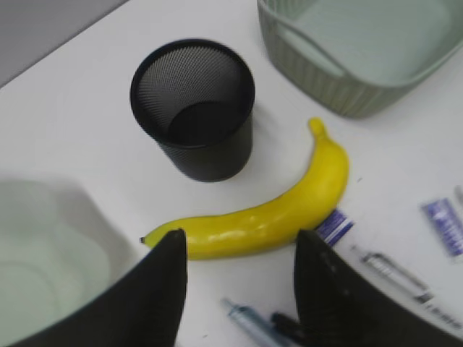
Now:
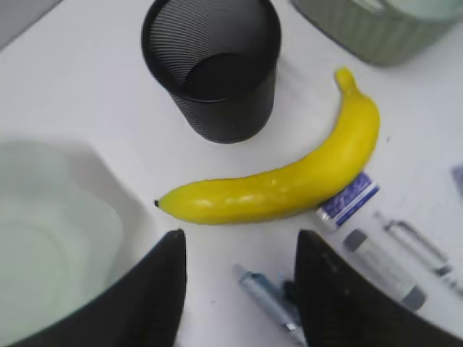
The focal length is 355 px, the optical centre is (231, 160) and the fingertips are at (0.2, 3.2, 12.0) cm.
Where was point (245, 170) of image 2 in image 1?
[225, 208]
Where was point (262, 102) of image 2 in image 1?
[241, 145]
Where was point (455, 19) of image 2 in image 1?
[412, 85]
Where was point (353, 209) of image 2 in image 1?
[330, 242]
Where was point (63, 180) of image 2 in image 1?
[52, 217]
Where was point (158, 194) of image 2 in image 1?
[143, 232]
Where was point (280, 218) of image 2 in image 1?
[261, 253]
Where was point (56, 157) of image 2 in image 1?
[47, 195]
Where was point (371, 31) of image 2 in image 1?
[337, 89]
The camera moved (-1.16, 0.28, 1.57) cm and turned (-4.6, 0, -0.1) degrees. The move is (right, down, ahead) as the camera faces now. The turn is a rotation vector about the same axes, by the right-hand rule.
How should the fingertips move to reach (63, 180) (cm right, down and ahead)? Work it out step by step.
Match in image 1: (52, 217)
Lens distortion: small
Without the rotation = (52, 217) rotated by (4.6, 0, 0.1) degrees = (54, 188)
Disparity in x = 54 - 63 = -9 px, too small to triangulate
Estimated depth ≈ 25.4 cm
Right of the camera = (x - centre x) × depth / focal length = (63 - 231) × 25.4 / 355 = -12.0 cm
Down from the camera = (y - centre y) × depth / focal length = (180 - 160) × 25.4 / 355 = 1.4 cm
Offset = (right, down, depth) - fingertips = (-12.0, 1.4, 25.4) - (0.2, 3.2, 12.0) = (-12.2, -1.8, 13.4) cm
Is that point where the fingertips would close? no
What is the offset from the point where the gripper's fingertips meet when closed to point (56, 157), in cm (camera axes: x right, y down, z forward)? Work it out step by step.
Match in image 1: (47, 195)
Lens distortion: small
Without the rotation = (47, 195) rotated by (4.6, 0, 0.1) degrees = (48, 166)
Disparity in y = 166 - 157 = 9 px, too small to triangulate
Estimated depth ≈ 25.1 cm
Right of the camera ≈ -12.2 cm
Down from the camera ≈ -0.2 cm
Offset = (right, down, depth) - fingertips = (-12.2, -0.2, 25.1) - (0.2, 3.2, 12.0) = (-12.4, -3.4, 13.1) cm
Is that point where the fingertips would close? no
